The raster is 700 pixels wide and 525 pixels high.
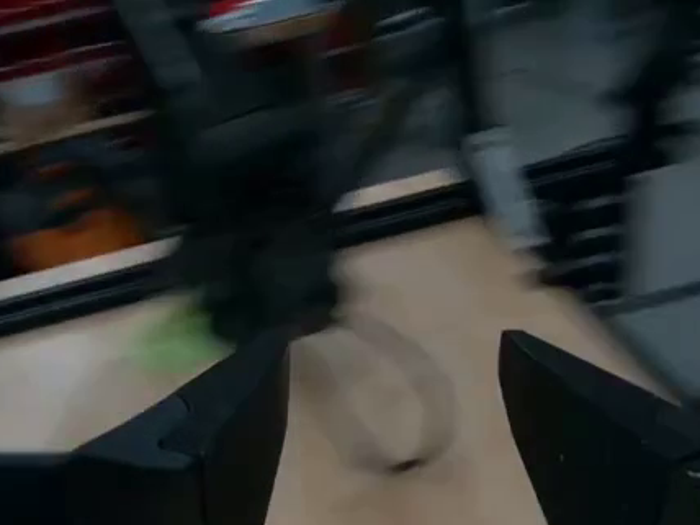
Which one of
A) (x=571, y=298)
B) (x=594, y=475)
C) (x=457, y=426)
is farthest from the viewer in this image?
(x=571, y=298)

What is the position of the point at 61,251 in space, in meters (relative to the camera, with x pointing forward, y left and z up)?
(2.499, 1.358, 0.054)

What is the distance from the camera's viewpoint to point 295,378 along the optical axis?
1.649 ft

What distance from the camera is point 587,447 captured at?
74 millimetres

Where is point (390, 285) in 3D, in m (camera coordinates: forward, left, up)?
(0.614, -0.047, -0.026)

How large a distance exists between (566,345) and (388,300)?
19.5cm

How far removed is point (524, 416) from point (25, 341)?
2.380 ft

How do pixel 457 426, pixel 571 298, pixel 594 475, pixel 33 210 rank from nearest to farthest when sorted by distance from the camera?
pixel 594 475, pixel 457 426, pixel 571 298, pixel 33 210

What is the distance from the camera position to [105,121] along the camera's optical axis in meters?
2.72

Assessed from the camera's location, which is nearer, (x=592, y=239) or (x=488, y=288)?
(x=488, y=288)

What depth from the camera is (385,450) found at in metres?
0.41

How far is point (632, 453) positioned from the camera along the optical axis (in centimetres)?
6.5

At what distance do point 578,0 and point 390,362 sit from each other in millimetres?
4492

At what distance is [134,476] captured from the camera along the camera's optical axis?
0.148 feet

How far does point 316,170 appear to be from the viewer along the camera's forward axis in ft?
1.26

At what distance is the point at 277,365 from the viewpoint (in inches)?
3.52

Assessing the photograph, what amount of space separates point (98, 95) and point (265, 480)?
307.4 centimetres

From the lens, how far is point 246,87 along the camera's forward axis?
0.37 meters

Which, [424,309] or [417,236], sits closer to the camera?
[424,309]

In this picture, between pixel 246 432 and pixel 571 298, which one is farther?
pixel 571 298

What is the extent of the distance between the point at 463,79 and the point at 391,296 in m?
0.27

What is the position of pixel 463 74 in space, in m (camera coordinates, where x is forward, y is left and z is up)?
(0.617, -0.133, 0.219)
